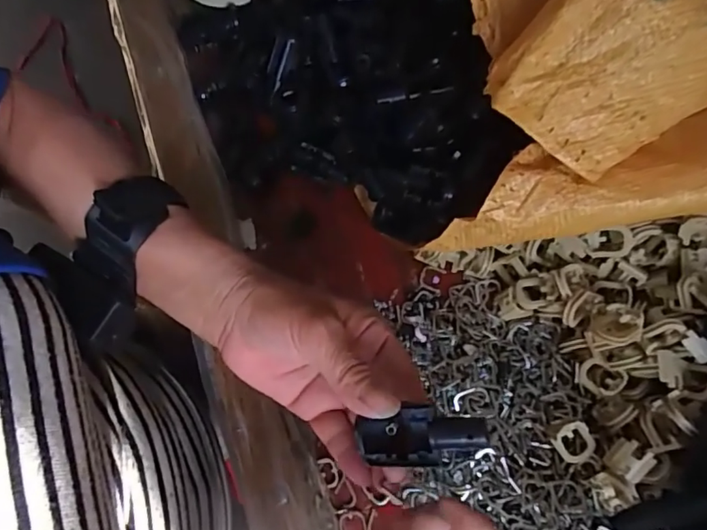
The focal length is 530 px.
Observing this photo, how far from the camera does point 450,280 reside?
0.40 metres

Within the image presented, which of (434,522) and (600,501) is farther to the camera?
(600,501)

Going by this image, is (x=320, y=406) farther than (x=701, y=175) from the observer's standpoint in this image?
No

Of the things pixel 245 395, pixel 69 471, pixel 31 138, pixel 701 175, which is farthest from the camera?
pixel 245 395

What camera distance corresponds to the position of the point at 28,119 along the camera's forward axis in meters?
0.27

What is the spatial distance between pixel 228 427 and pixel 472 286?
19.8 centimetres

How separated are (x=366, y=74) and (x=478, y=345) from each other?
0.686 feet

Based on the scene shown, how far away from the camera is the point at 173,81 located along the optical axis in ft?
1.37

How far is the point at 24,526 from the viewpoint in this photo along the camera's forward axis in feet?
0.55

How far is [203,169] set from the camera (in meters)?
0.40

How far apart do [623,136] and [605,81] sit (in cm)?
2.9

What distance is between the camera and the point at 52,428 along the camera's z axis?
19.4 cm

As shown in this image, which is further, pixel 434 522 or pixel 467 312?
pixel 467 312

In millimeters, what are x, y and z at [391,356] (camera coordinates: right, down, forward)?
(17, 45, 258)

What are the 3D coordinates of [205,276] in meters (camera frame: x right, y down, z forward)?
(-0.076, 0.006, 0.262)

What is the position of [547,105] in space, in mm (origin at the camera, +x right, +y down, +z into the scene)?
(92, -77, 270)

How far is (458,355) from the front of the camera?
14.25 inches

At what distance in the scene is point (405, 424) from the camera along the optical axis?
232 millimetres

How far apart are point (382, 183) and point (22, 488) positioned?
0.29 m

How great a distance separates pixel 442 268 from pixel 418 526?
21.4 cm

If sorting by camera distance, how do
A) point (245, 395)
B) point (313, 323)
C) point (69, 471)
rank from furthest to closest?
1. point (245, 395)
2. point (313, 323)
3. point (69, 471)

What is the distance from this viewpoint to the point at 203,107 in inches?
16.17

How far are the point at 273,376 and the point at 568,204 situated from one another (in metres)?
0.19
